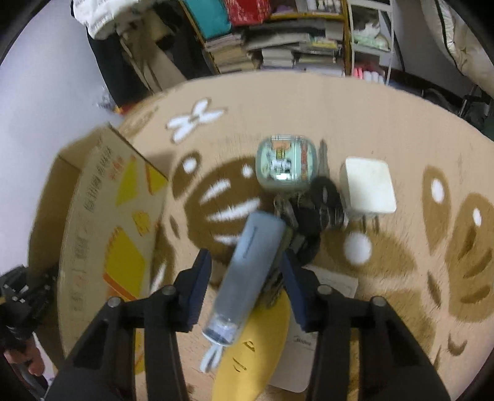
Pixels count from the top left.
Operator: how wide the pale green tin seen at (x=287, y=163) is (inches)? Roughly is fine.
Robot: 2 inches.
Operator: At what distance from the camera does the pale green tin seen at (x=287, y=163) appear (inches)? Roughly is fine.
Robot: 6 inches.
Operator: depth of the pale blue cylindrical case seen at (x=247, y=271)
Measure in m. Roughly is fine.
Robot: 0.12 meters.
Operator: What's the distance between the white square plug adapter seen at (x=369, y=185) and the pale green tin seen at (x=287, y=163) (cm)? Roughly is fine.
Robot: 7 centimeters.
